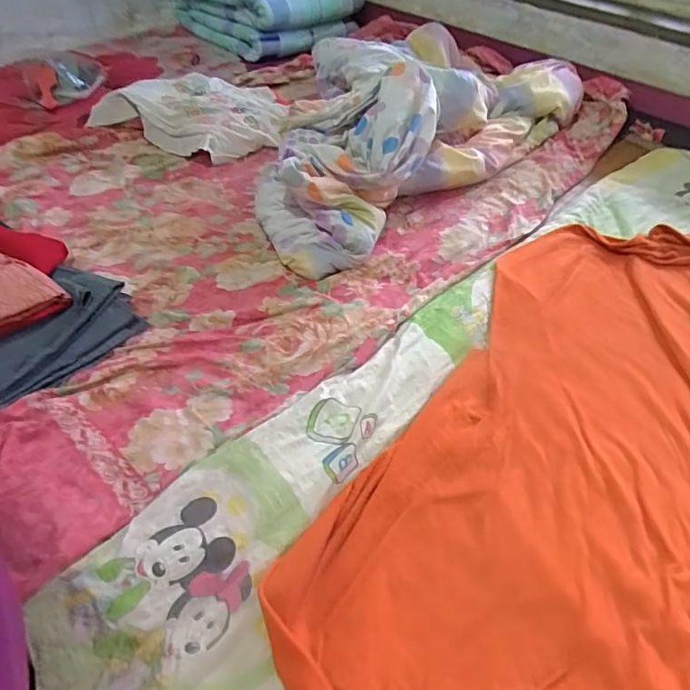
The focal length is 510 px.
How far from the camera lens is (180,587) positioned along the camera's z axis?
574 millimetres

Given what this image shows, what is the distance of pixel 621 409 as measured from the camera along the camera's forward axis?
82.9 centimetres

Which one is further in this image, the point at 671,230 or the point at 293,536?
the point at 671,230

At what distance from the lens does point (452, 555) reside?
0.650 meters

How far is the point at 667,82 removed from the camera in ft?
4.805

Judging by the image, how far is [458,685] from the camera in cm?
55.0

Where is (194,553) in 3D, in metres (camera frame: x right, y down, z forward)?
(-0.176, 0.243, 0.596)

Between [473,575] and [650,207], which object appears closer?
[473,575]

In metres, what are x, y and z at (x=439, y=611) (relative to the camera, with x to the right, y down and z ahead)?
(0.111, 0.312, 0.598)

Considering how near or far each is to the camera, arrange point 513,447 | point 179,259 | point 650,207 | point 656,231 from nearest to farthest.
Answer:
point 513,447 < point 179,259 < point 656,231 < point 650,207

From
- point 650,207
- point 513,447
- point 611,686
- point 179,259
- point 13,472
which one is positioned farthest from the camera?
point 650,207

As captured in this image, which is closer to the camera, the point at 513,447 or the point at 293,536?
the point at 293,536

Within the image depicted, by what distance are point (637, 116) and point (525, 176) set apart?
0.560 metres

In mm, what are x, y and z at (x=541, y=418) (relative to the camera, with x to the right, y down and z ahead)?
(309, 115, 798)

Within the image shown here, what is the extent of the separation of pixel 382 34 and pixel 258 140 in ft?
2.780

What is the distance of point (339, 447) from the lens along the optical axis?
27.88 inches

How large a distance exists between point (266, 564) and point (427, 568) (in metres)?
0.198

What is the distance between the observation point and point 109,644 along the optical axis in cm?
52.8

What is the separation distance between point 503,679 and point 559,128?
1.384 m

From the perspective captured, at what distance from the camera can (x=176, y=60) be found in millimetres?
1786

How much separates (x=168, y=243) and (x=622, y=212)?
1051mm

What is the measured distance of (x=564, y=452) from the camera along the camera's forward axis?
0.765 metres

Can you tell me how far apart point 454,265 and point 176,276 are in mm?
541
